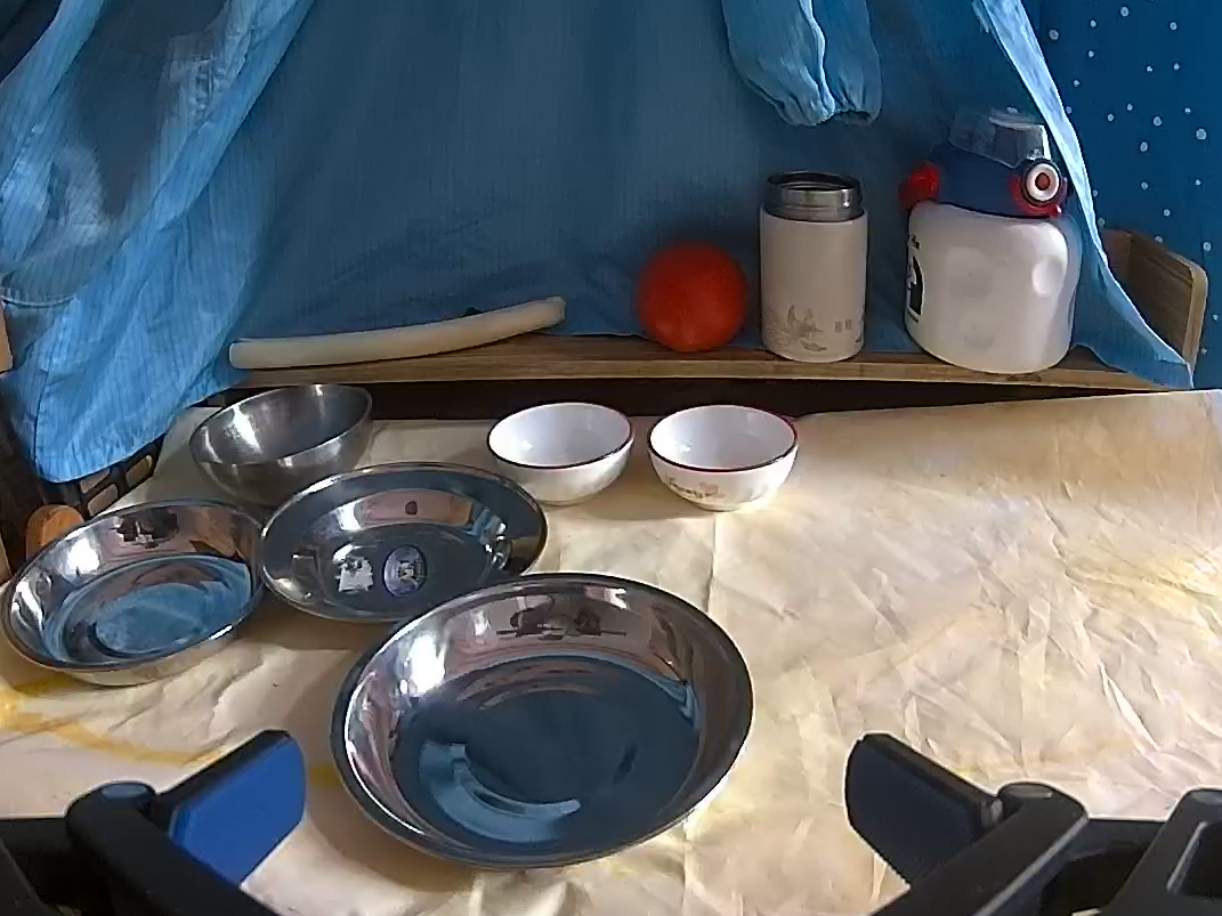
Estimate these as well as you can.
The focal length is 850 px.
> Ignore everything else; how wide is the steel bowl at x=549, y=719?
Roughly 0.162 m.
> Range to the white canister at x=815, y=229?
Somewhere near 0.450 m.
